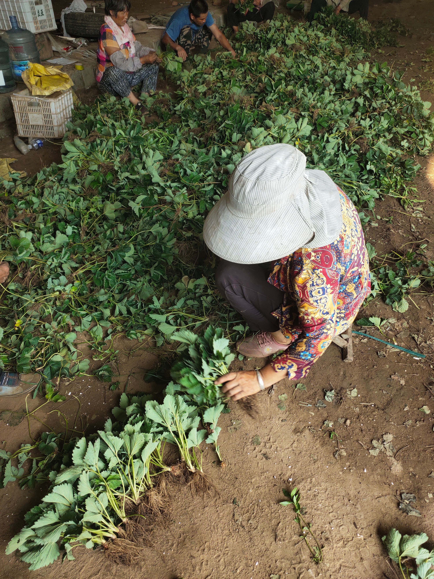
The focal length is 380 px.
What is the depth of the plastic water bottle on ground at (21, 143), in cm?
374.0
